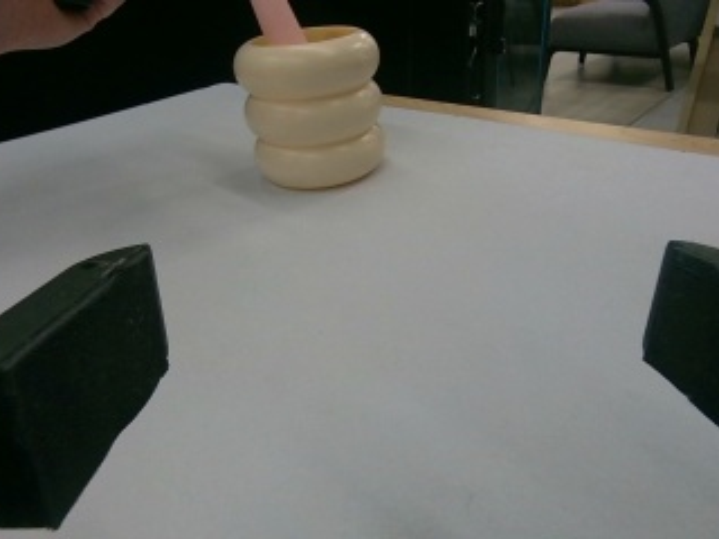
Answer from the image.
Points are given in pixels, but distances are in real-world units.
Input: What is the distance between the spot at 228,400 and the spot at 378,30, measured point to point?
Output: About 54.0in.
Input: closest to cam between the spot at 41,144 and the spot at 185,30?
Output: It looks like the spot at 41,144 is nearer.
Input: How much distance separates the camera from the spot at 495,25?
Output: Its depth is about 59.9in.
Input: Which of the spot at 378,30 and the spot at 452,234 is at the greater distance from the camera?
Output: It's the spot at 378,30.
Input: Which sits in front relative to the camera, the spot at 228,400 or the spot at 520,187?
Output: Looks like the spot at 228,400.
Input: Tell me how far it is between the spot at 520,187 and the spot at 452,234.
Output: Roughly 3.1in in a straight line.
